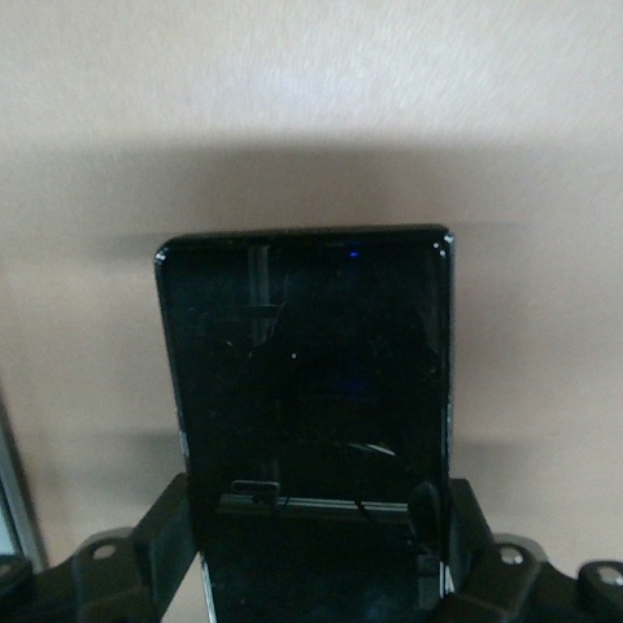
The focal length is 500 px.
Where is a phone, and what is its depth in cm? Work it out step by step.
Position in the image: (309, 336)
Edge pixels: (179, 424), (449, 424)
Span in pixels = 449 - 179 = 270 px
Actual span ≈ 6.9 cm
Depth = focal length · actual span / span in pixels = 500 · 6.9 / 270 = 12.8 cm
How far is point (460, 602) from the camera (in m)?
0.089
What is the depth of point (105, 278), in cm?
14.1
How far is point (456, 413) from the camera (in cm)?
15.3
